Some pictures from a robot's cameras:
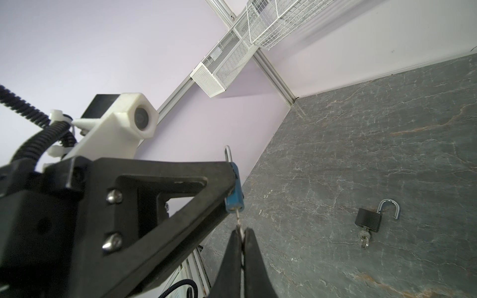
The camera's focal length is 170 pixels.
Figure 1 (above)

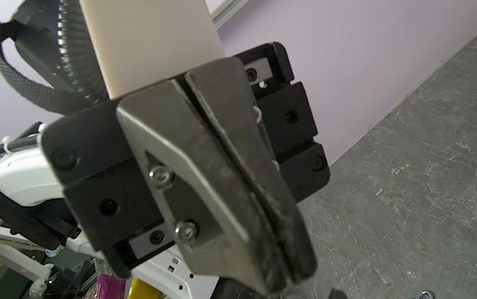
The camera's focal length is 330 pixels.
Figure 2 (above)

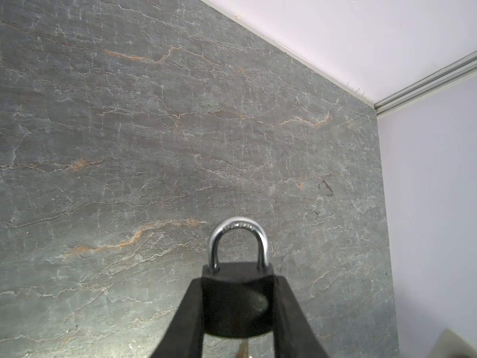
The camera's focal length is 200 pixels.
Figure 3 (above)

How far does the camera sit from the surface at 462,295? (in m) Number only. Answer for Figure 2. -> 0.375
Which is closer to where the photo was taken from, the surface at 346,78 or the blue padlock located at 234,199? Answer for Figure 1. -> blue padlock located at 234,199
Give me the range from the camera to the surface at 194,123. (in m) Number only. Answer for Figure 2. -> 0.103
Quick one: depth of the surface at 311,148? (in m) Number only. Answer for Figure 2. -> 0.157
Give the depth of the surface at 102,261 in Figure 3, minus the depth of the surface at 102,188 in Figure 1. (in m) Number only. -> 0.160
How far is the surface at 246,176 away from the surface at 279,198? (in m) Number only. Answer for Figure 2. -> 0.012
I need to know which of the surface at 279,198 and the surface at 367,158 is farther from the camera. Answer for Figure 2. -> surface at 367,158
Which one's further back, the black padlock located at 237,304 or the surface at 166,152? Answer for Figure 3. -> surface at 166,152
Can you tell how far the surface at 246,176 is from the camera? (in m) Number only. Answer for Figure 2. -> 0.085
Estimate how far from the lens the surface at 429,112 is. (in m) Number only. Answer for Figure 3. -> 0.553
